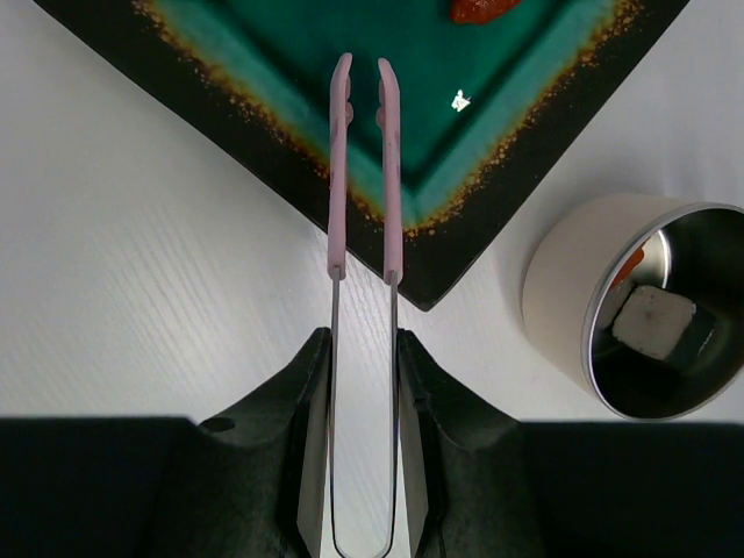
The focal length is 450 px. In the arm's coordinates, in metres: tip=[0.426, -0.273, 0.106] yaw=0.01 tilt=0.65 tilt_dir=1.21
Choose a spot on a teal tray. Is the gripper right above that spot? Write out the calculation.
Teal tray: at (241, 66)
Spot straight below the gripper: (322, 275)
Offset right in the picture ≈ -0.035 m
Offset up in the picture ≈ 0.094 m
Picture right, in the arm's axes = (cos(yaw), sin(yaw)) = (cos(0.01), sin(0.01)) = (1.000, 0.010)
Picture up, in the arm's axes = (-sin(yaw), cos(yaw)) = (-0.010, 1.000)
Move = offset right * picture right + offset up * picture up = -0.035 * (1.000, 0.010) + 0.094 * (-0.010, 1.000) = (-0.036, 0.094) m
New position = tip + move = (0.426, -0.273) + (-0.036, 0.094) = (0.390, -0.179) m
Length of the move = sqrt((-0.036)^2 + 0.094^2) = 0.101 m
Lined up (within 0.02 m)? 0.101 >= 0.02, so no
